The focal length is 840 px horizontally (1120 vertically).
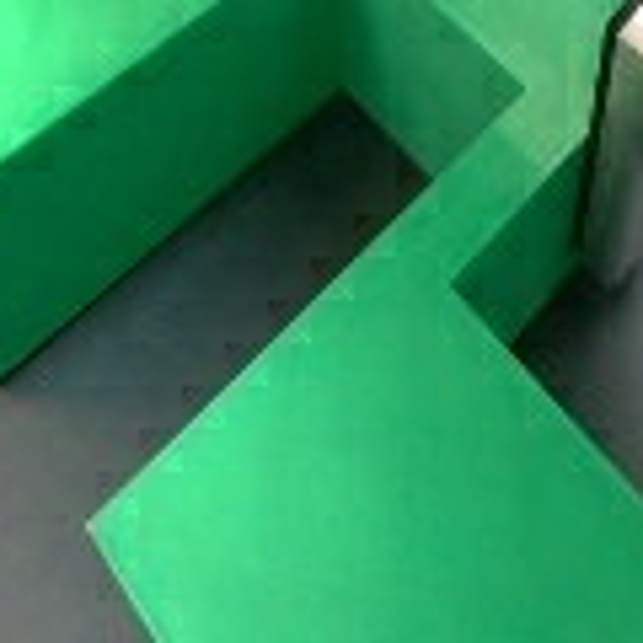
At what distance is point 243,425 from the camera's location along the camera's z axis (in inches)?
3.99

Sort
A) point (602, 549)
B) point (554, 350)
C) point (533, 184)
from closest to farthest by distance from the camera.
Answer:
point (602, 549) < point (533, 184) < point (554, 350)

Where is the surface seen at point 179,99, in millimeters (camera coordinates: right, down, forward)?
(-23, -28, 140)

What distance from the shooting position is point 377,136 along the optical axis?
0.159 m

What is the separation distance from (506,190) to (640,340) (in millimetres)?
38

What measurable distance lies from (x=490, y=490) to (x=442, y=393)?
0.036ft

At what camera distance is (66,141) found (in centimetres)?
12.9

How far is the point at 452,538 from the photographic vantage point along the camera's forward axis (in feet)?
0.309

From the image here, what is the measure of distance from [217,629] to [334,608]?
12mm

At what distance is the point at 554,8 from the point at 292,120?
0.053 metres

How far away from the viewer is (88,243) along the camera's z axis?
0.465ft

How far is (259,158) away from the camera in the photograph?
6.18 inches

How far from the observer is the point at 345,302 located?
109mm

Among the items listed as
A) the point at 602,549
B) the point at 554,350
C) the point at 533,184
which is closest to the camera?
the point at 602,549

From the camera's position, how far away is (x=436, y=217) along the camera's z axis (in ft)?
0.374

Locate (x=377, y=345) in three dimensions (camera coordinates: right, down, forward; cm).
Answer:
(0.7, 0.2, 10.6)

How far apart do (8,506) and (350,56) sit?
0.273ft

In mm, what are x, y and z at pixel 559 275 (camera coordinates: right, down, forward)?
(40, -6, 138)

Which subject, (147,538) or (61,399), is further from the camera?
(61,399)

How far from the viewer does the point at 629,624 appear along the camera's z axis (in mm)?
89

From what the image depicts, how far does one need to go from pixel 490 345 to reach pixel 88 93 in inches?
2.60
